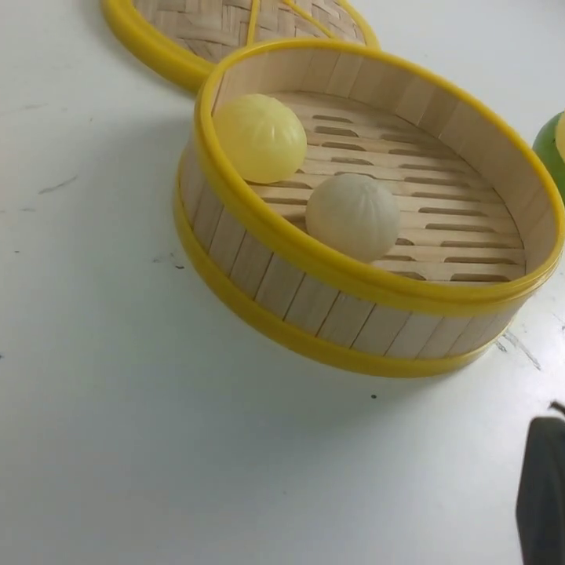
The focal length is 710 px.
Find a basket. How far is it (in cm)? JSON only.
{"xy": [355, 271], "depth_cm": 32.7}
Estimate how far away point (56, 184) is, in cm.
38.8
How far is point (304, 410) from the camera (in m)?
0.342
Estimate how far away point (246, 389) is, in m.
0.339
